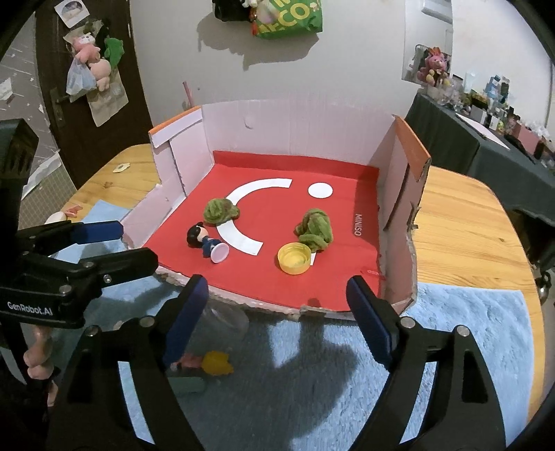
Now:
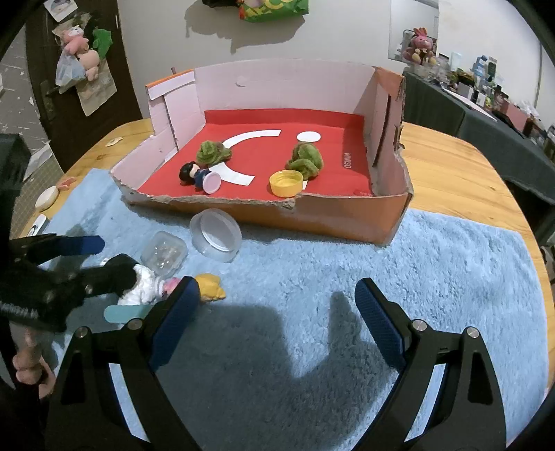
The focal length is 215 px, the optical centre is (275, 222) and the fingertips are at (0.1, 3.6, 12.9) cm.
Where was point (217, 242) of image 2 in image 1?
[225, 318]
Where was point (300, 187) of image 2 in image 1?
[308, 264]
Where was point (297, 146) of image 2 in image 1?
[307, 216]
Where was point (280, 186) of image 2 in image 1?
[288, 264]
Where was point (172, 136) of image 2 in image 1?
[179, 182]
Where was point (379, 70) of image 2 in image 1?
[399, 122]
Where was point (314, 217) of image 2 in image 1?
[317, 315]
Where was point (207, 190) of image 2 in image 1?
[214, 259]
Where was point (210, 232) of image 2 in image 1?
[218, 309]
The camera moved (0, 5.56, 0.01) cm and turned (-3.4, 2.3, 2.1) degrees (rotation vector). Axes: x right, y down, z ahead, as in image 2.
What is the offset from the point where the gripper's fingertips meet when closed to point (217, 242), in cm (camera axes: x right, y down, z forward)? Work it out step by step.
In image 1: (225, 318)
Lens distortion: too large to triangulate
Depth ~ 16.1 cm
Right of the camera ~ -4.5 cm
Down from the camera ~ 1.6 cm
From the fingertips = (right, down, depth) - fingertips = (-4.5, 1.6, 16.1) - (0.1, 3.6, 12.9) = (-4.6, -2.0, 3.2) cm
Between the fingers? no
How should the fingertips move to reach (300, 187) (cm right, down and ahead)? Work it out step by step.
In image 1: (308, 264)
Lens distortion: small
With the camera's turn undone = (308, 264) rotated by (3.4, -2.3, -2.1) degrees = (300, 250)
Shift in y = 250 - 187 = 63 px
Pixels from centre = 250 - 222 = 28 px
Depth = (focal length * move down - pixels from centre * move ahead) / shift = (215 * 5.56 - 28 * 0.01) / 63 = (1195.4 - 0.28) / 63 = 1195.12 / 63 = 19.0 cm
Right of the camera = (x - centre x) * depth / focal length = (300 - 275) * 19.0 / 215 = 2.2 cm
Down from the camera = (y - centre y) * depth / focal length = (187 - 222) * 19.0 / 215 = -3.1 cm
From the fingertips = (right, down, depth) - fingertips = (2.2, -3.1, 19.0) - (0.1, 3.6, 12.9) = (2.1, -6.7, 6.1) cm
Between the fingers? no
